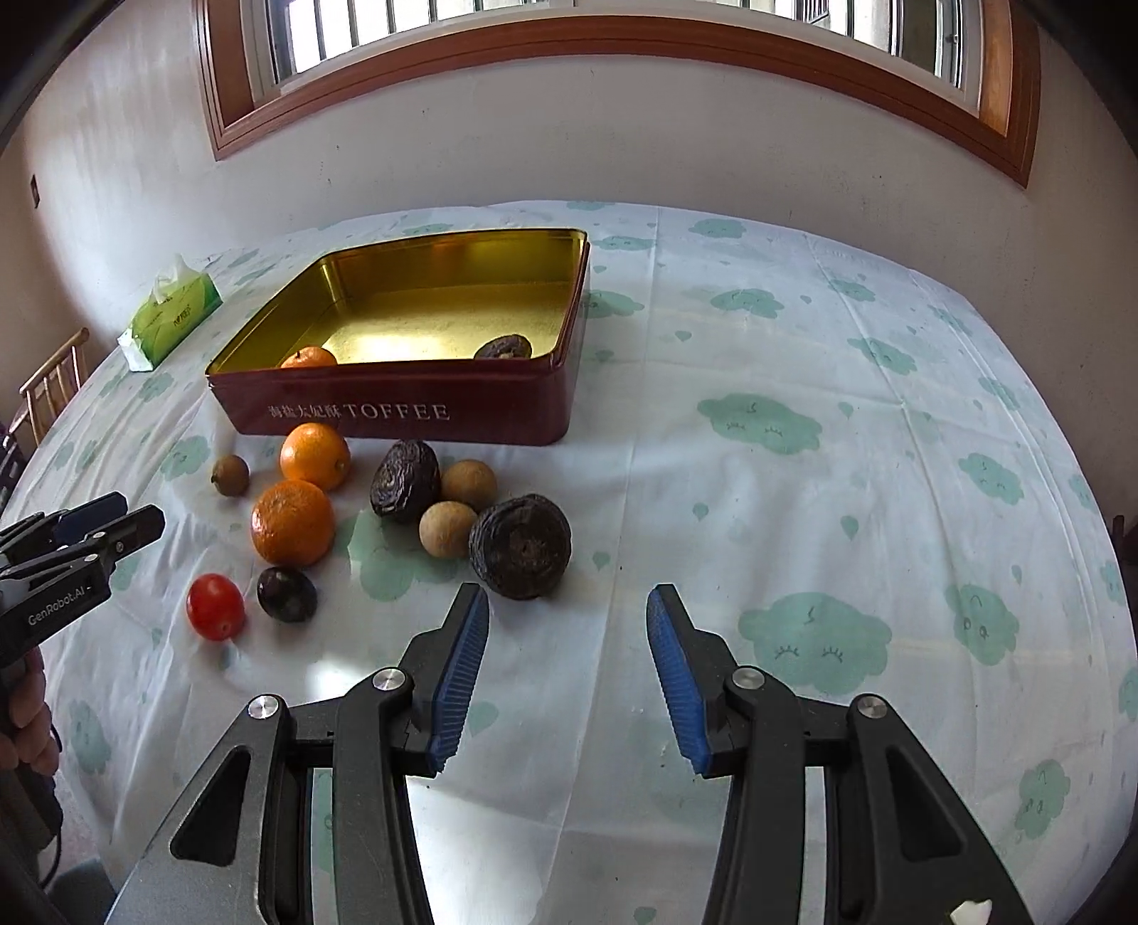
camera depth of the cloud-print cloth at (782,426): 222 mm.
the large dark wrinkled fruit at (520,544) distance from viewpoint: 158 mm.
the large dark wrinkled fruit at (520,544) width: 38 mm.
